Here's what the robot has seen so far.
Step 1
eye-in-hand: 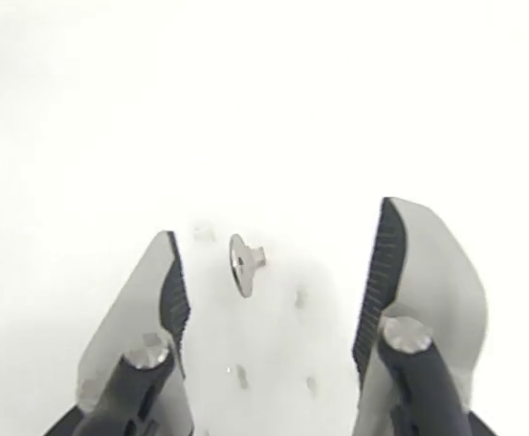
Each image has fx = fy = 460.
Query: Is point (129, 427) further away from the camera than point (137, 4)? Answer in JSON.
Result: {"answer": false}
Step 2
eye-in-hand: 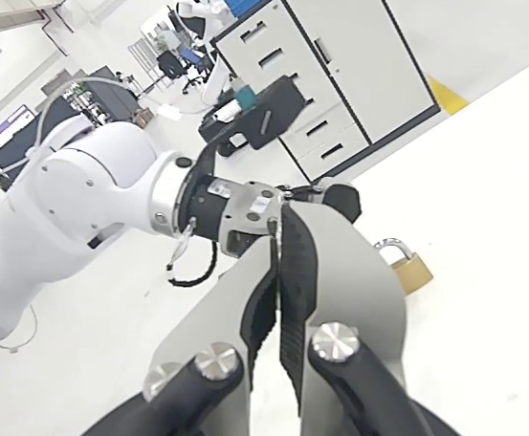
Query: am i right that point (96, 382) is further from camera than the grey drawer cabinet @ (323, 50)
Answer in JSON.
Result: {"answer": true}
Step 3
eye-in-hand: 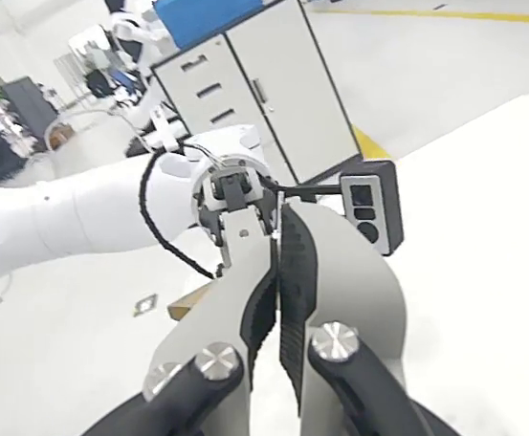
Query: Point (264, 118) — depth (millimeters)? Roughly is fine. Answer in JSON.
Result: {"answer_mm": 2184}
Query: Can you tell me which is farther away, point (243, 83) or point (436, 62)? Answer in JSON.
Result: {"answer": "point (436, 62)"}
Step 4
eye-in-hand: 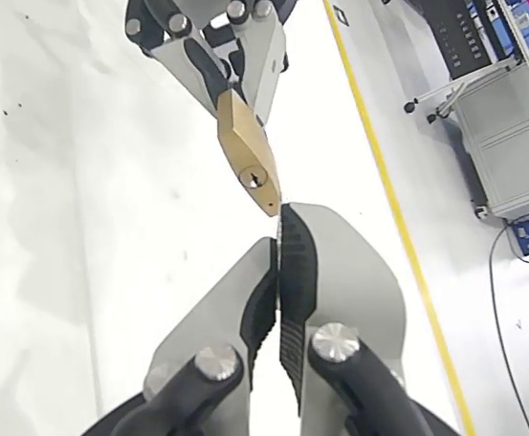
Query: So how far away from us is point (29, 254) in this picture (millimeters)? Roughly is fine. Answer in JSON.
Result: {"answer_mm": 267}
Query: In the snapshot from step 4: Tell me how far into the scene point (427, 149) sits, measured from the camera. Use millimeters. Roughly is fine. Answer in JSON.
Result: {"answer_mm": 2826}
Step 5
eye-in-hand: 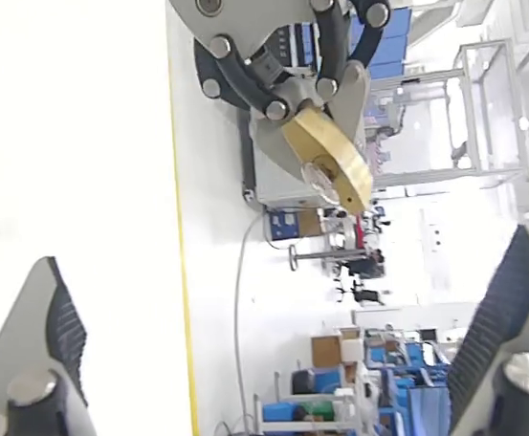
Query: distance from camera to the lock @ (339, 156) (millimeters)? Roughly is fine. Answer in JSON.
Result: {"answer_mm": 190}
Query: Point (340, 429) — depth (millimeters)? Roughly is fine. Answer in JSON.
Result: {"answer_mm": 2923}
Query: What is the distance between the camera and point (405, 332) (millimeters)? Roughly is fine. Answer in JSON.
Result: {"answer_mm": 6278}
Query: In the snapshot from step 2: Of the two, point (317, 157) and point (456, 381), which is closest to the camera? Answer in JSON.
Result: {"answer": "point (456, 381)"}
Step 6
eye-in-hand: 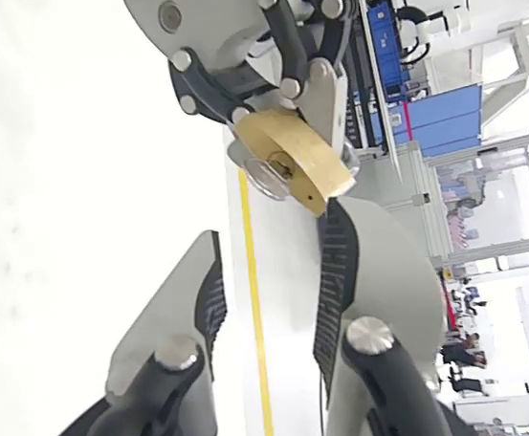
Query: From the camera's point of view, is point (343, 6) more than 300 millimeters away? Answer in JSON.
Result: {"answer": false}
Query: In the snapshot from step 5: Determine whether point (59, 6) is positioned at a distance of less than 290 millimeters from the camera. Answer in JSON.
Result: {"answer": false}
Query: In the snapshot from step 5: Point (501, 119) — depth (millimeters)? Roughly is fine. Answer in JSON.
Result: {"answer_mm": 3090}
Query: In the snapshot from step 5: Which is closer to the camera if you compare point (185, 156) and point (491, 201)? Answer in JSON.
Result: {"answer": "point (185, 156)"}
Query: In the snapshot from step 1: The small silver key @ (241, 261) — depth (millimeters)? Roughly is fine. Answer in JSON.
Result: {"answer_mm": 162}
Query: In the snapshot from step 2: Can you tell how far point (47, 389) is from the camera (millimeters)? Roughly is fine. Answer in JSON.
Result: {"answer_mm": 2794}
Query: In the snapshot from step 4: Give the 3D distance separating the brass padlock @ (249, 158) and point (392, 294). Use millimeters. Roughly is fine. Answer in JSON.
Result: {"answer_mm": 101}
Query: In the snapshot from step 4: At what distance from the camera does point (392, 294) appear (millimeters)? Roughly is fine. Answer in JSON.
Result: {"answer_mm": 94}
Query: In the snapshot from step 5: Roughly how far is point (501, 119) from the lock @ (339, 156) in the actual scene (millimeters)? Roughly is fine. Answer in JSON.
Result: {"answer_mm": 3366}
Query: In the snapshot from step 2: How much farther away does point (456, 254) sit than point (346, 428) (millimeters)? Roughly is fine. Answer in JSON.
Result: {"answer_mm": 358}
